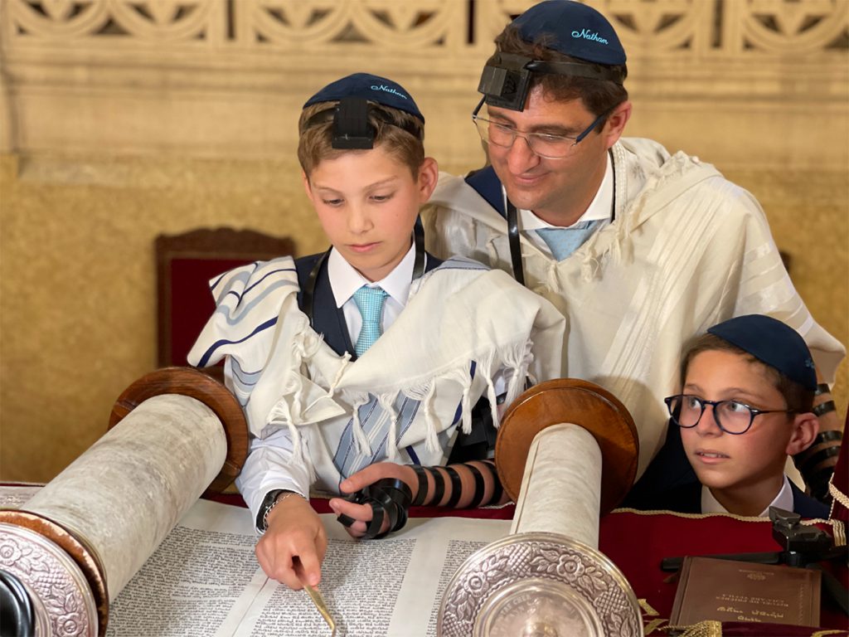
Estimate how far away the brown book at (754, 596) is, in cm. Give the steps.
Opposite edges: (675, 592), (820, 591)
Real span: about 21.9 cm
Span in pixels = sqrt((820 - 675)^2 + (592 - 591)^2) = 145 px
Focal length: about 1120 px
Distance from the camera = focal length * real span / span in pixels = 1120 * 21.9 / 145 = 169.2 cm
